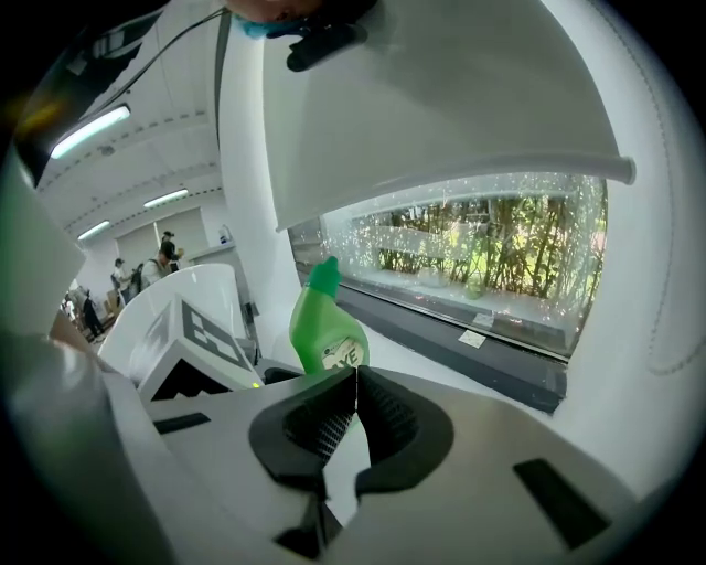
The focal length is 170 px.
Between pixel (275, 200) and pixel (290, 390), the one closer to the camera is pixel (290, 390).
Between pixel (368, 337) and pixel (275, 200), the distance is 61.3 centimetres.
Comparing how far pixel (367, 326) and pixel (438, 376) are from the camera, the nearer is pixel (438, 376).
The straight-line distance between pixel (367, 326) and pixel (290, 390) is 40.0 centimetres.
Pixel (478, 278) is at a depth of 34.3 centimetres.
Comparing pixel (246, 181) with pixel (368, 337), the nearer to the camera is pixel (368, 337).
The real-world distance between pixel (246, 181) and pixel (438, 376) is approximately 87.6 centimetres.
